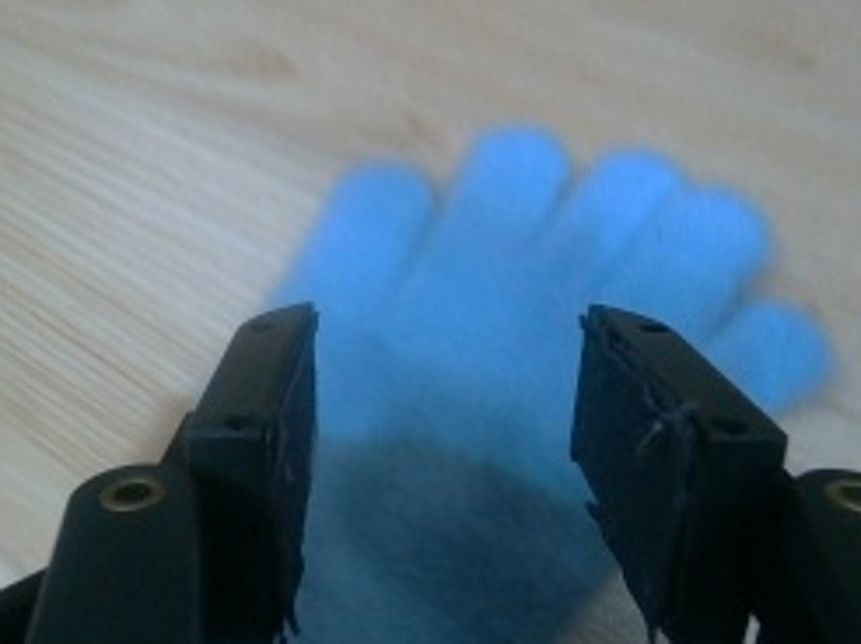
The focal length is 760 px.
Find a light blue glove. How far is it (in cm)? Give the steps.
Location: (460, 561)
Opposite edges: (289, 280), (596, 587)
Apparent span = sqrt((596 - 289)^2 + (587 - 280)^2) = 434 px
Actual span: about 7.4 cm
Distance = focal length * actual span / apparent span = 760 * 7.4 / 434 = 13.0 cm
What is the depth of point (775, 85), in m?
0.157
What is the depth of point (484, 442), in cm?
12.7
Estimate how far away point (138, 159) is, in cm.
15.7
